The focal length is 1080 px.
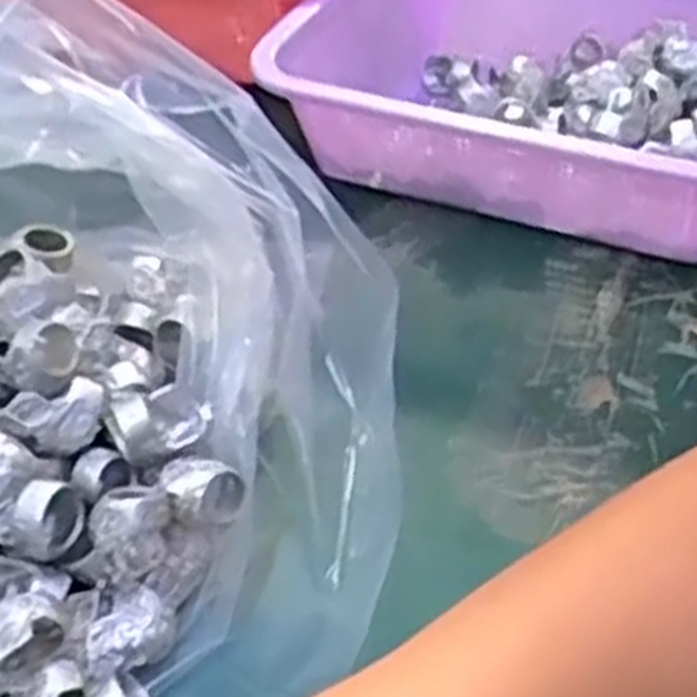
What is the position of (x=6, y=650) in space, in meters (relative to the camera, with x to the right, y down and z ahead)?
(-0.106, 0.094, 0.340)

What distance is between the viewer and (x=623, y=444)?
1.433ft

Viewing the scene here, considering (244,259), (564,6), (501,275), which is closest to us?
(244,259)

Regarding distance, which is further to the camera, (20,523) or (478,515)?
(478,515)

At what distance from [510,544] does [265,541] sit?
0.09m

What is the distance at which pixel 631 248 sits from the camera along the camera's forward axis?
517 millimetres

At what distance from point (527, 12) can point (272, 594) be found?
39.4cm

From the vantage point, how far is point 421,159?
0.53 meters

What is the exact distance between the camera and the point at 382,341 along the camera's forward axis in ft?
1.30

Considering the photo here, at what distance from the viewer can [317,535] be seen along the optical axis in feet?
1.33

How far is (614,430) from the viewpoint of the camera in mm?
442

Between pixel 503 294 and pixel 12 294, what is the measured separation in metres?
0.22

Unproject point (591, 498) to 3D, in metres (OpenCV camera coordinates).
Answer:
(0.096, 0.059, 0.419)

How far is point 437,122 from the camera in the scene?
497mm

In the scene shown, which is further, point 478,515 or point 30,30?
point 478,515

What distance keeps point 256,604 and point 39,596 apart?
8.4cm

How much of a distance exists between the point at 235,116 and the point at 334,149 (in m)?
0.17

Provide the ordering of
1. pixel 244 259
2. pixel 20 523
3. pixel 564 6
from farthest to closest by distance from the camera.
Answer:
pixel 564 6, pixel 244 259, pixel 20 523

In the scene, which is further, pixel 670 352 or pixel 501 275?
pixel 501 275

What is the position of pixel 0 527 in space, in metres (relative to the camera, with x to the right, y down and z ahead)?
(-0.115, 0.060, 0.365)

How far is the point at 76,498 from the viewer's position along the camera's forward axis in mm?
382

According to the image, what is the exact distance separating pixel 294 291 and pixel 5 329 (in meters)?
0.11

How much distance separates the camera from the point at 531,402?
1.517 ft
